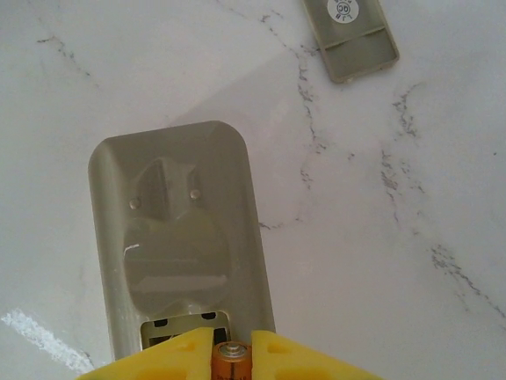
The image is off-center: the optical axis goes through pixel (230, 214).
Prompt: Tell me where the remote control is, measured from the fingertips: x, y, z in centimetres, camera axes x right, y up, z forward.
Response: (-1.5, 3.2, 0.2)

